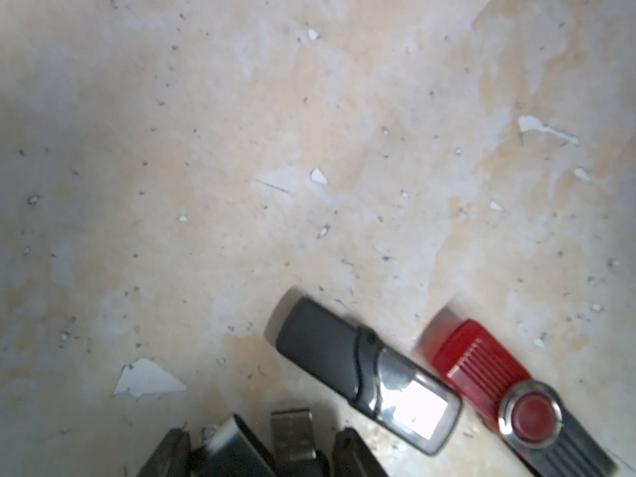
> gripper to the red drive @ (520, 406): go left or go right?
Right.
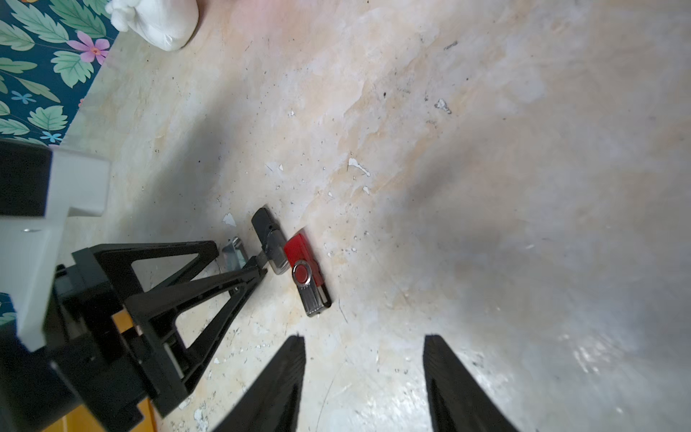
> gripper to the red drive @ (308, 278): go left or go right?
Left.
